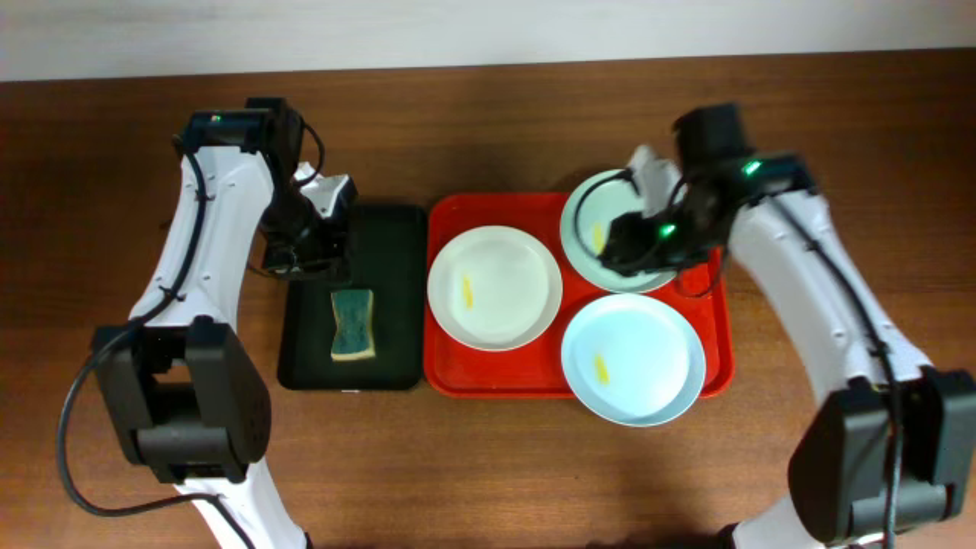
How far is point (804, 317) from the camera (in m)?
0.50
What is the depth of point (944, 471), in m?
0.45
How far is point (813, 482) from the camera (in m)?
0.48
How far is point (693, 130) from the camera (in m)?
0.67
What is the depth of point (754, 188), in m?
0.57
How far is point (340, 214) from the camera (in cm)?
75.4
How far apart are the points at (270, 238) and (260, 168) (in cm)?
14.0
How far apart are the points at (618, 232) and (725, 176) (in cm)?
19.2
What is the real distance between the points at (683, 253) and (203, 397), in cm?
47.5
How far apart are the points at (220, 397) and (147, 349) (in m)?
0.07
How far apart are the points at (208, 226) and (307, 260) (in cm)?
21.1
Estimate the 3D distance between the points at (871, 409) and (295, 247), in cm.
53.3
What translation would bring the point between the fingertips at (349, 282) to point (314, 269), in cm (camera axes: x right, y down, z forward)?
-2.3, -1.6, -7.8
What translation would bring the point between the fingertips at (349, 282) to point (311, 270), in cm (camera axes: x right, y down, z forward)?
-2.5, -1.4, -8.1
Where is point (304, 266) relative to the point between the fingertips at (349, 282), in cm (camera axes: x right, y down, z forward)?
-3.0, -1.9, -9.4
